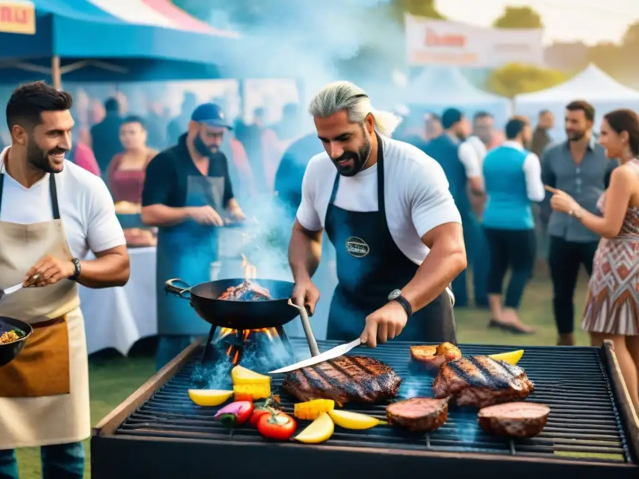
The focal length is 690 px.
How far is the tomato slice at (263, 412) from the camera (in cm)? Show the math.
Endpoints: (252, 426), (277, 410)
Real size ~ 10.0 cm
Apparent size = sqrt((277 - 252)**2 + (426 - 410)**2) = 30 px
Depth = focal length * real size / apparent size = 690 * 10.0 / 30 = 230.0 cm
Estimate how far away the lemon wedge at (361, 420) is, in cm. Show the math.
Endpoints: (328, 414), (387, 423)
Real size ~ 20.1 cm
Apparent size = sqrt((387 - 328)**2 + (423 - 414)**2) = 60 px
Depth = focal length * real size / apparent size = 690 * 20.1 / 60 = 231.2 cm
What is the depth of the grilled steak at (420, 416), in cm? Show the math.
Endpoints: (386, 414), (447, 414)
Real size ~ 20.1 cm
Apparent size = 447 - 386 = 61 px
Depth = focal length * real size / apparent size = 690 * 20.1 / 61 = 227.4 cm
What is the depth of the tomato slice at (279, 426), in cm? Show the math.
Endpoints: (257, 426), (296, 426)
Real size ~ 12.7 cm
Apparent size = 296 - 257 = 39 px
Depth = focal length * real size / apparent size = 690 * 12.7 / 39 = 224.7 cm
